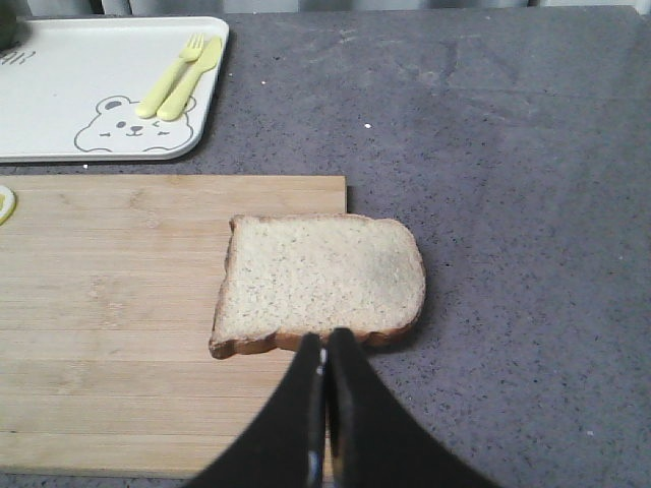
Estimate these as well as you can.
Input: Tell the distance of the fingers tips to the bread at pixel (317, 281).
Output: 22.1 cm
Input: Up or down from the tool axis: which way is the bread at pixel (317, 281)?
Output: down
